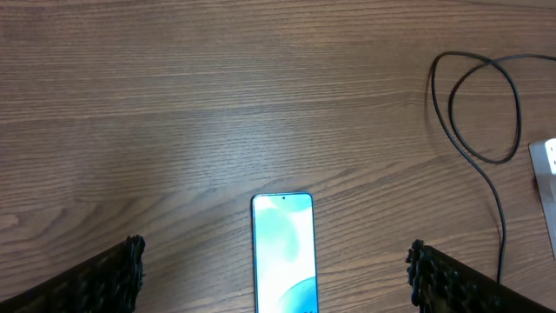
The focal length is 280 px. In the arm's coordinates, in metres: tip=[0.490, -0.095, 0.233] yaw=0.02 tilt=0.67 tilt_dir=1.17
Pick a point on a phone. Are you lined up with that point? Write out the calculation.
Phone: pixel (287, 286)
Spot straight below the gripper: (212, 215)
Error right in the image ≈ 0.087 m
Error up in the image ≈ -0.082 m
Image right, in the arm's axes = (cos(yaw), sin(yaw)) = (cos(0.02), sin(0.02)) = (1.000, 0.020)
Image up, in the arm's axes = (-sin(yaw), cos(yaw)) = (-0.020, 1.000)
Move = error right × image right + error up × image up = 0.087 × (1.000, 0.020) + (-0.082) × (-0.020, 1.000) = (0.089, -0.080) m
New position = tip + move = (0.490, -0.095) + (0.089, -0.080) = (0.579, -0.175) m
Distance to move = √(0.089² + (-0.080)²) = 0.120 m
Lined up (within 0.02 m)? 0.120 ≥ 0.02, so no
